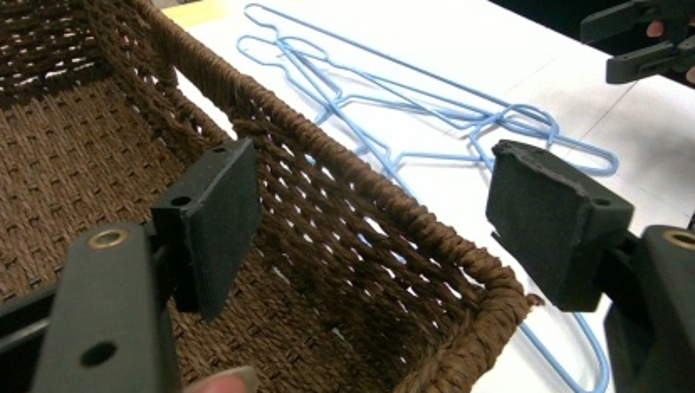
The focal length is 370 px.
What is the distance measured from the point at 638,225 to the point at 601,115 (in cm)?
16.0

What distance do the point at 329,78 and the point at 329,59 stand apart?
0.039 meters

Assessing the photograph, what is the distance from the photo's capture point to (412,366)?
0.521 feet

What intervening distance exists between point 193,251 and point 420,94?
0.345m

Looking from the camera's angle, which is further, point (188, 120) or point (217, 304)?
point (188, 120)

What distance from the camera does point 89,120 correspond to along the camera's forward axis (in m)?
0.291

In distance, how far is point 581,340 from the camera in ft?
0.741

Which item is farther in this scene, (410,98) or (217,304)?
(410,98)

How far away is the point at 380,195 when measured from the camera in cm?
13.0

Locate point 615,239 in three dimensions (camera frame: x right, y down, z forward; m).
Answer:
(0.057, 0.009, 0.076)

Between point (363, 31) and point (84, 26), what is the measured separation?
29.4cm

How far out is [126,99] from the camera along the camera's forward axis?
314 mm

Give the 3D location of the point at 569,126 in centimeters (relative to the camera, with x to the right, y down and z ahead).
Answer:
(23.3, -7.3, 37.8)

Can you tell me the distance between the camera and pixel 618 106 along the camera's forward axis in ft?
1.358

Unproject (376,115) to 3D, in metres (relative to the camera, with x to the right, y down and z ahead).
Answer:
(0.028, -0.078, 0.349)

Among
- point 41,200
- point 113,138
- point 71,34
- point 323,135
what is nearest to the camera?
point 323,135

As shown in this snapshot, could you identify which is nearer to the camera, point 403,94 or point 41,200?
point 41,200

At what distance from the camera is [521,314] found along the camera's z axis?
0.100 m

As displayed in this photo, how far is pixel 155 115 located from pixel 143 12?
86 mm

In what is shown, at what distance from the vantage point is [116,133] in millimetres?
286

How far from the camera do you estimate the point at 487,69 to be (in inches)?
17.06

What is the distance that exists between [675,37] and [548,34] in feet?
0.746

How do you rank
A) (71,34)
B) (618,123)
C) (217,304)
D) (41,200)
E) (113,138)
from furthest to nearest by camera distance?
(618,123) → (71,34) → (113,138) → (41,200) → (217,304)
